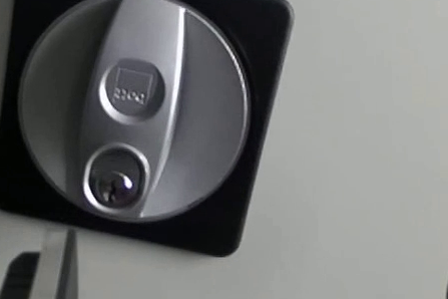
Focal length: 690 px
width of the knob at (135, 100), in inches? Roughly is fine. 3 in
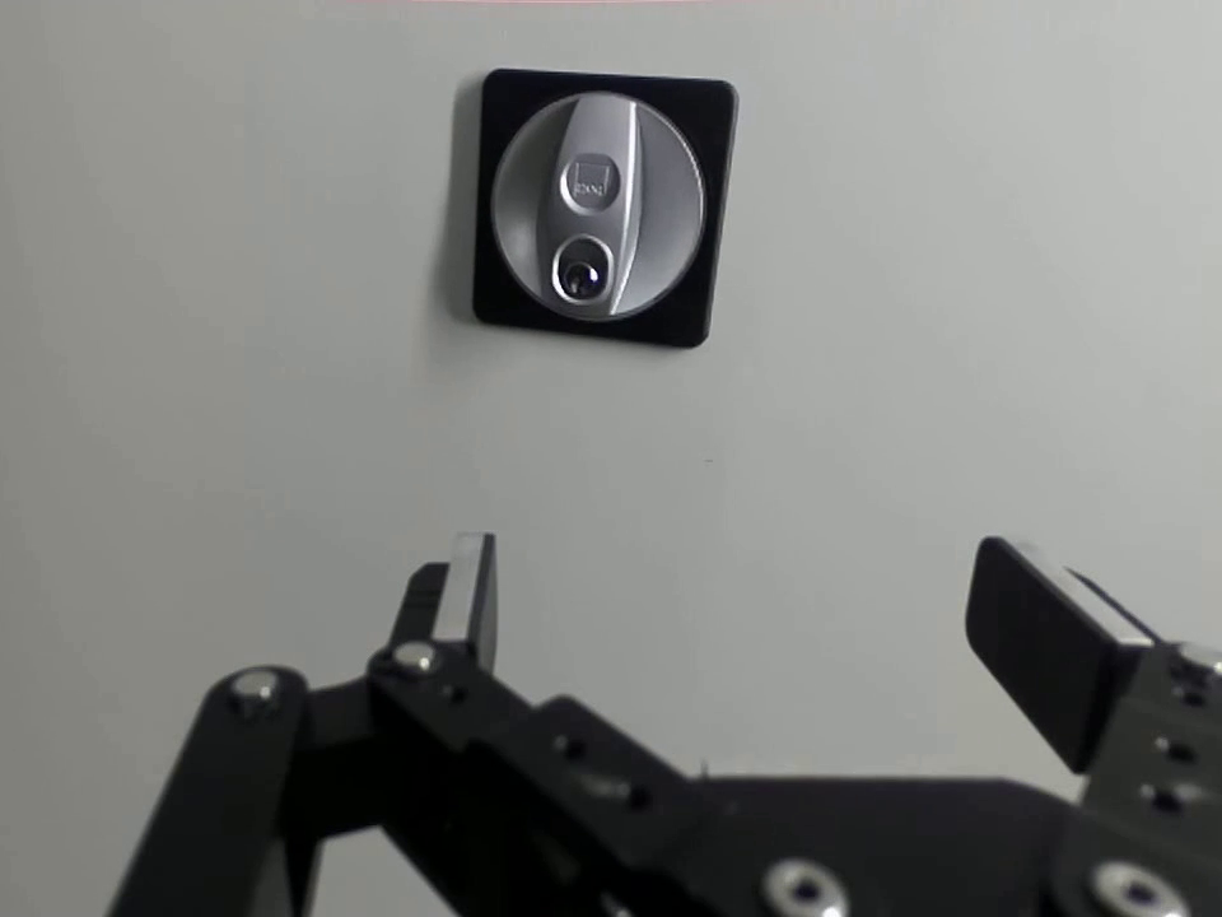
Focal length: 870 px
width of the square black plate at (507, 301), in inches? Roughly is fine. 4 in
